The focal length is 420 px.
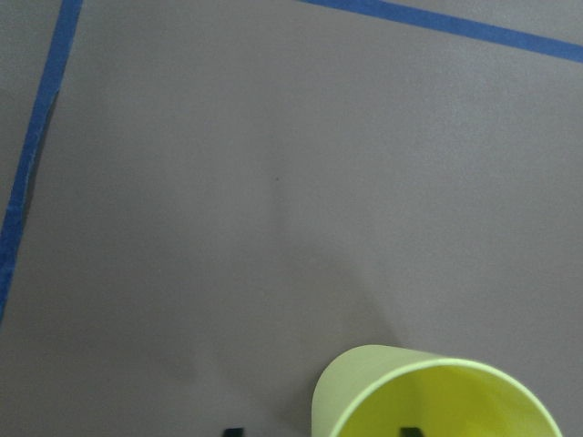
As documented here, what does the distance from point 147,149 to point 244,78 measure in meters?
0.06

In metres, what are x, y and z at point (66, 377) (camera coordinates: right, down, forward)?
(-0.101, 0.070, 0.190)

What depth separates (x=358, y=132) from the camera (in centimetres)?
21.4

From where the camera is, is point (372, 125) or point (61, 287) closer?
point (61, 287)

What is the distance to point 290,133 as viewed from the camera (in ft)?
0.69

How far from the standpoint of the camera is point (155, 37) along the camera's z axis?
8.31 inches

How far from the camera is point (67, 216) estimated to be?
7.78 inches

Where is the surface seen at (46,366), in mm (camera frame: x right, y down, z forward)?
(-110, 65, 190)

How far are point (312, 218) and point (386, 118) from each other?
0.06 m

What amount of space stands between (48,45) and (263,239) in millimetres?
142

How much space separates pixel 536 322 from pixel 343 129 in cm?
13.6

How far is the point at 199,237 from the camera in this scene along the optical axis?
0.20 meters

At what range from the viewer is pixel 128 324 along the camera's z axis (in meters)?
0.20

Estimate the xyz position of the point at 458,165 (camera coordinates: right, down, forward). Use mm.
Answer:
(85, -29, 217)

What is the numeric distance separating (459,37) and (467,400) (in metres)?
0.18

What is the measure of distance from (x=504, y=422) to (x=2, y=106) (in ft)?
0.84

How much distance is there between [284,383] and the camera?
197 mm

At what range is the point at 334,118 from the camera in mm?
214

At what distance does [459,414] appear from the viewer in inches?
6.99
